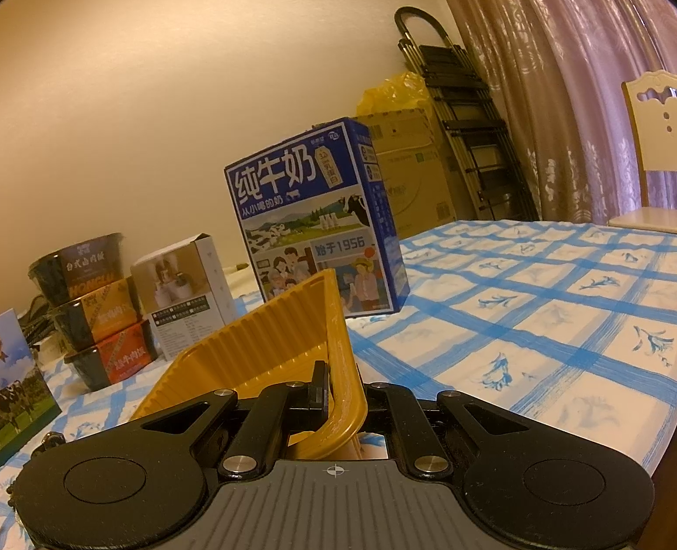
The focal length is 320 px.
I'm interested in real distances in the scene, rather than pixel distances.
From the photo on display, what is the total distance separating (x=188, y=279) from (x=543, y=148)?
1692mm

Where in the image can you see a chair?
(654, 134)

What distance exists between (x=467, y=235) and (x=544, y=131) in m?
1.074

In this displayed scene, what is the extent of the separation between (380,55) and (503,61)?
67.8cm

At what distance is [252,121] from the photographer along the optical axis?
1266 mm

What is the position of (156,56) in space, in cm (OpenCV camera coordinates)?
(-82.7, -101.9, 107.1)

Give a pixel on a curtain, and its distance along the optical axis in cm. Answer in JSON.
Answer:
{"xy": [554, 99], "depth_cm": 116.4}

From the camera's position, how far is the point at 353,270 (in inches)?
18.22

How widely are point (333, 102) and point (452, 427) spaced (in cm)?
154.7

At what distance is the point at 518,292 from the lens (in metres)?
0.390

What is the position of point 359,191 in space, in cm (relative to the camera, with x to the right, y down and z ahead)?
(2.7, -11.2, 42.7)

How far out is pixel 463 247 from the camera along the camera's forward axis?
691 mm

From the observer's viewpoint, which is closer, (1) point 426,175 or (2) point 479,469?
(2) point 479,469

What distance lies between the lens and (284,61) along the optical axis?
1275 millimetres

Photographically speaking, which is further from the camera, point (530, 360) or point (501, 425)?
point (530, 360)

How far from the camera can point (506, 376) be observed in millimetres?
238

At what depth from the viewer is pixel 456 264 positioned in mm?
590

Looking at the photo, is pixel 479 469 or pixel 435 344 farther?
pixel 435 344

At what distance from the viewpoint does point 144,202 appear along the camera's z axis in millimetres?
1149
